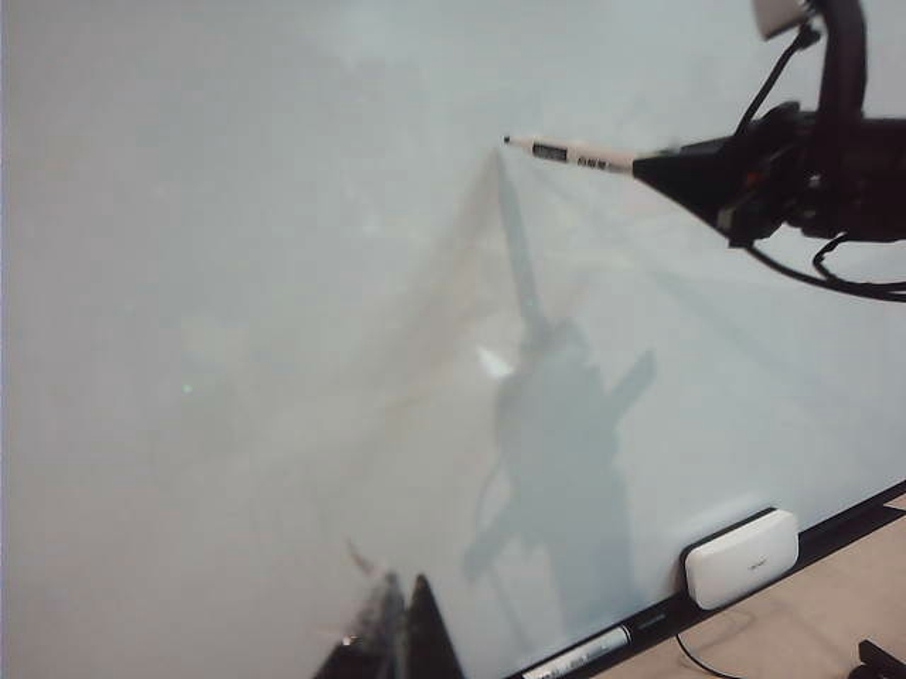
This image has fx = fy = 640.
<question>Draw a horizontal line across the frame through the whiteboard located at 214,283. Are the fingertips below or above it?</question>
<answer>Below</answer>
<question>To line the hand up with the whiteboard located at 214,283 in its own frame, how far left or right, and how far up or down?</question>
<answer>Left: 0.155 m, down: 0.089 m</answer>
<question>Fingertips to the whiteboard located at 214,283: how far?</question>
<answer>Approximately 0.362 m</answer>
